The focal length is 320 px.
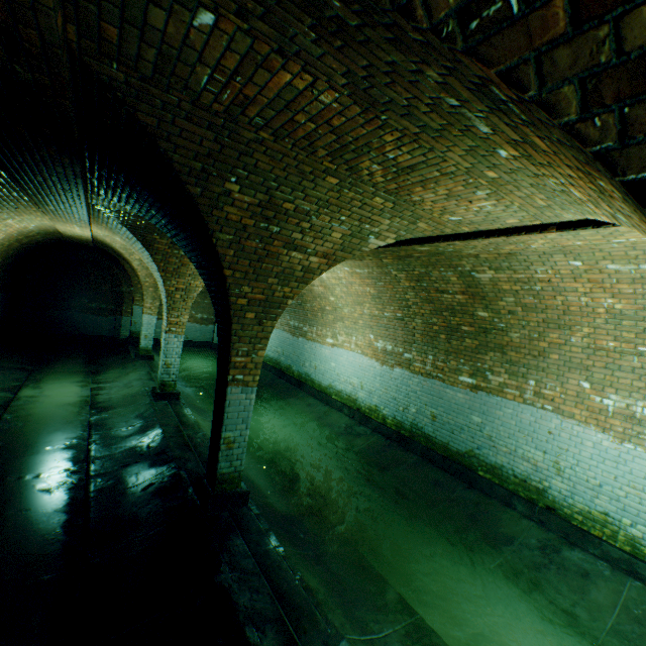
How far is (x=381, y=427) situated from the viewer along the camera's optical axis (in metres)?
8.66

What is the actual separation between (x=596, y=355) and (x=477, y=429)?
2551 millimetres

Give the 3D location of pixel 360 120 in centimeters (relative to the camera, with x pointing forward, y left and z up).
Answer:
(216, -25, 135)

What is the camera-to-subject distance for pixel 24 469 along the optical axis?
18.7ft

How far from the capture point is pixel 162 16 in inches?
61.1

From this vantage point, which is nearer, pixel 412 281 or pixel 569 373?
pixel 569 373

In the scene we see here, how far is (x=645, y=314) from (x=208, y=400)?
1029cm

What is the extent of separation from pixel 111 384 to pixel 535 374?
1162 cm

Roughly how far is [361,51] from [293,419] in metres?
9.34

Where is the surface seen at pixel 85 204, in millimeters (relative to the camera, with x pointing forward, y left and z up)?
(5523, 4065, 2028)

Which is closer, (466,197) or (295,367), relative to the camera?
(466,197)

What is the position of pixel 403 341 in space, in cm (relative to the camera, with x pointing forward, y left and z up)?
(833, -207, -48)

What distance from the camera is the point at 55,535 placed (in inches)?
173

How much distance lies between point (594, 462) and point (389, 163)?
568cm

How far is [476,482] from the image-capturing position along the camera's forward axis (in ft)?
21.2

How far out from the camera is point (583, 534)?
5.04 metres

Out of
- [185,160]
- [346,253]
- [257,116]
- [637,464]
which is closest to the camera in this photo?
[257,116]

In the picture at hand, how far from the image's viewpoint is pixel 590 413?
5.16m

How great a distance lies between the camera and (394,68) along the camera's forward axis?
145cm

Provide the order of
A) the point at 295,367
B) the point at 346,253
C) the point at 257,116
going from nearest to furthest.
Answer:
the point at 257,116
the point at 346,253
the point at 295,367

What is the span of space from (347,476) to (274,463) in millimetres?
1638

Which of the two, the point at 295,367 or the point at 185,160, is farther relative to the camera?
the point at 295,367

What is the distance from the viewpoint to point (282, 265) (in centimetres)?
421
